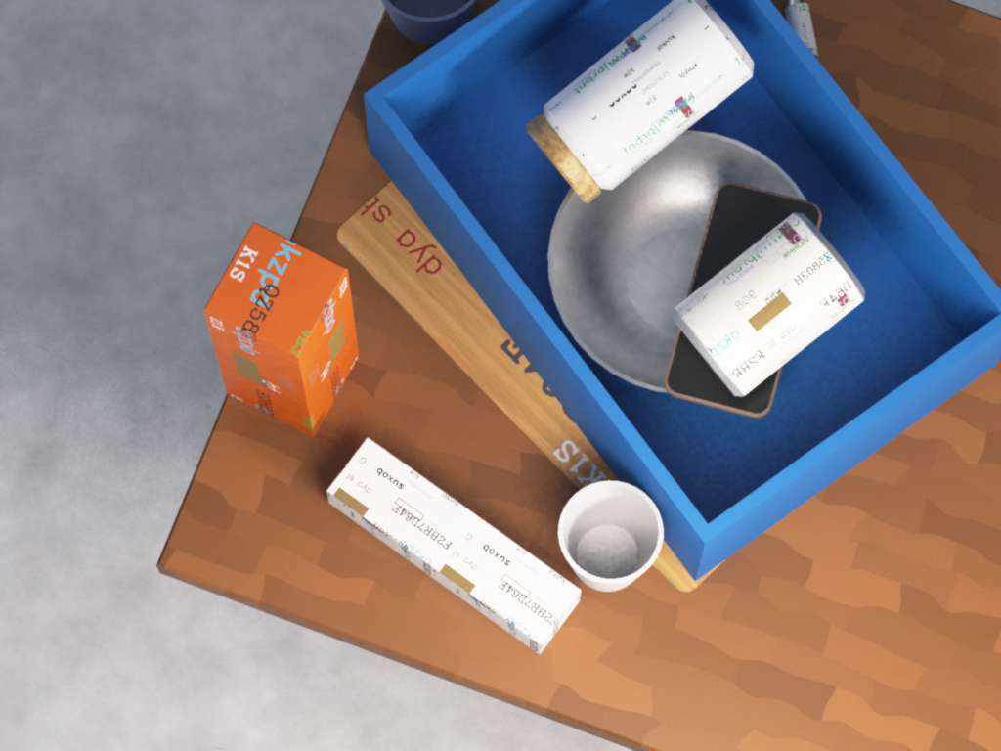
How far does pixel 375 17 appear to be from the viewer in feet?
10.638

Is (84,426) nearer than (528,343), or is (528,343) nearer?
(528,343)

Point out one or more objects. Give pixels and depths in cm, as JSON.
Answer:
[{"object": "can", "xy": [768, 304], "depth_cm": 237.2}]

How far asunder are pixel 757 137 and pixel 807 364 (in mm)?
168

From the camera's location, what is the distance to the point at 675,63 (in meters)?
2.419

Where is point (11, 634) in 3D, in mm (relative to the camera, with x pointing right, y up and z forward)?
(-416, -220, 3097)

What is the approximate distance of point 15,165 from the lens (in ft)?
10.517

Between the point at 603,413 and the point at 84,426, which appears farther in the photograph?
the point at 84,426

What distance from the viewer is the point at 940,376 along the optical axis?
2.399 metres

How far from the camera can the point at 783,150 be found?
255.1 centimetres

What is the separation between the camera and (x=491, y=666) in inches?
96.79

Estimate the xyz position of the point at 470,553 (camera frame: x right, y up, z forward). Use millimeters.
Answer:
(-20, -119, 2439)

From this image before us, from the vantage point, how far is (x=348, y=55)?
3.233 meters

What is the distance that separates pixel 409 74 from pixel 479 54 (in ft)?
0.238

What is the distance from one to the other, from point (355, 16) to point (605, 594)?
924mm

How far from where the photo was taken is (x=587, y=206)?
2.508 metres

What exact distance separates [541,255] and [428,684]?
0.661 metres

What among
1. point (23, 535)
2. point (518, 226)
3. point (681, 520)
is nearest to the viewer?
point (681, 520)
